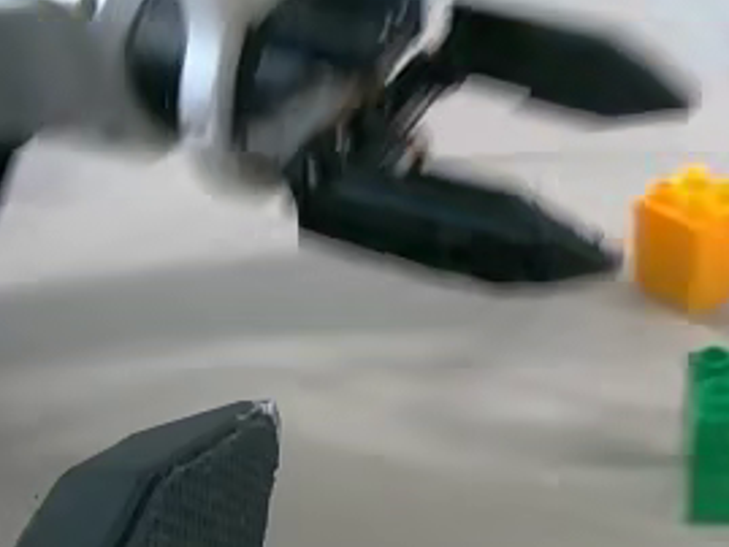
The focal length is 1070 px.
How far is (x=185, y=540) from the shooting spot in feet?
0.265

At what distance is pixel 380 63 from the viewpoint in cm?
29.4

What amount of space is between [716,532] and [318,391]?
13.4 centimetres

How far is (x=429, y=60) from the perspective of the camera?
0.323 meters

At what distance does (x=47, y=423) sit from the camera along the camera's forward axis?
0.354 m

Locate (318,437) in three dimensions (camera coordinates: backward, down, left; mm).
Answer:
(-328, 50, 13)

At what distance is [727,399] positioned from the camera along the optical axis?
0.264 m

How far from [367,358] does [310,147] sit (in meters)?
0.091

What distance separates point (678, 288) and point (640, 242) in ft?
0.069

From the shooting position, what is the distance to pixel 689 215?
0.352m

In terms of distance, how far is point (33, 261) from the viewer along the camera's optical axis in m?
0.456

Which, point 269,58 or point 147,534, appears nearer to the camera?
point 147,534

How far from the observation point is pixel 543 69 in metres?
0.323

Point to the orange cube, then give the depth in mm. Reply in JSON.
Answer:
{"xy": [692, 236], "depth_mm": 349}

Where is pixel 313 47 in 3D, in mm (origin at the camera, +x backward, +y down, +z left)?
(-285, -58, 12)

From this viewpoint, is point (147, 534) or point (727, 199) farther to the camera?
point (727, 199)

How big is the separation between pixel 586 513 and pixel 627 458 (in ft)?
0.083
